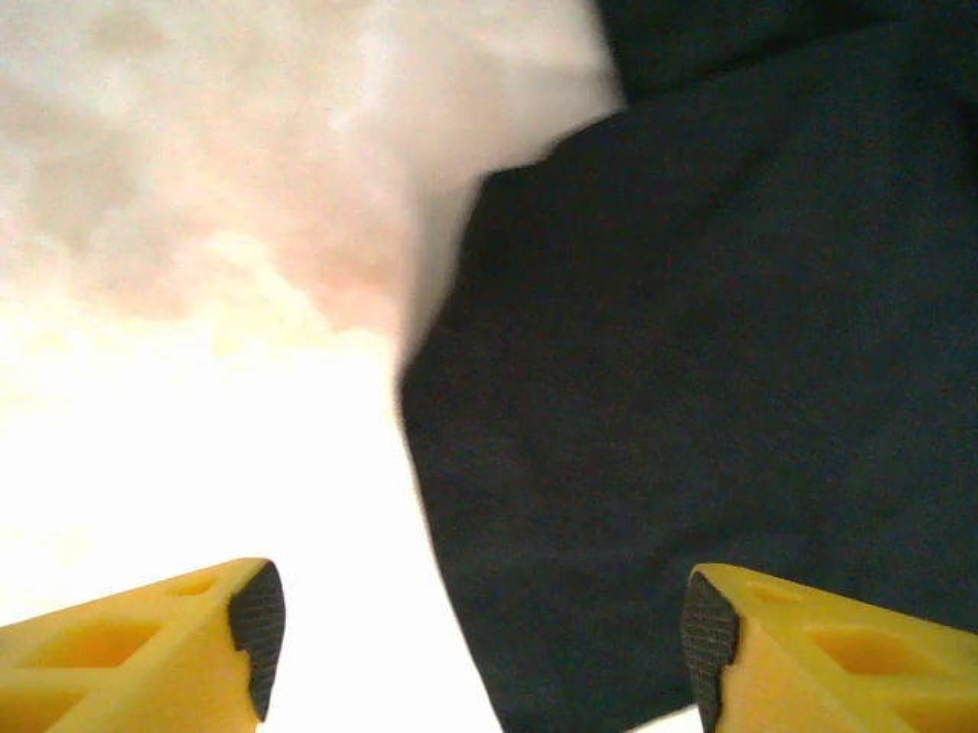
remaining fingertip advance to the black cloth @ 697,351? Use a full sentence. The approach depth from the fingertips to the black cloth @ 697,351 is about 96 millimetres.
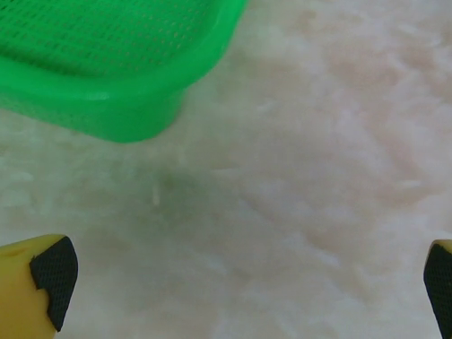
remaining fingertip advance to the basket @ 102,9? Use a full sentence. The approach depth from the fingertips to the basket @ 102,9 is about 246 millimetres.
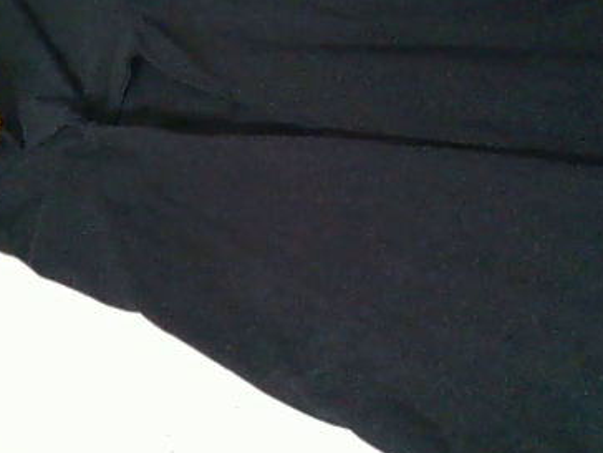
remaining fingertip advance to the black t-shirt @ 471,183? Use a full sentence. The approach depth from the fingertips to the black t-shirt @ 471,183 is about 180 millimetres.
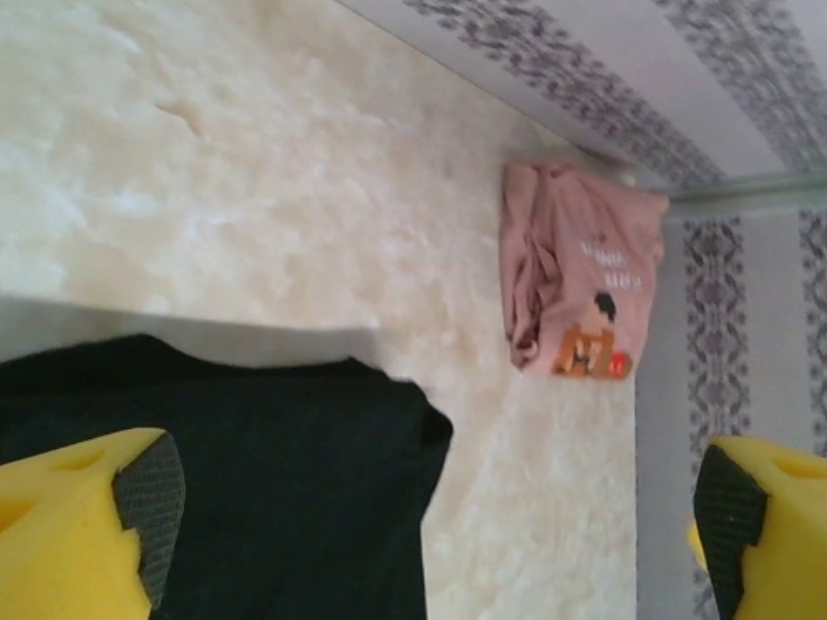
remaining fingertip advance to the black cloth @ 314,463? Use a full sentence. The approach depth from the fingertips to the black cloth @ 314,463 is about 195 millimetres.
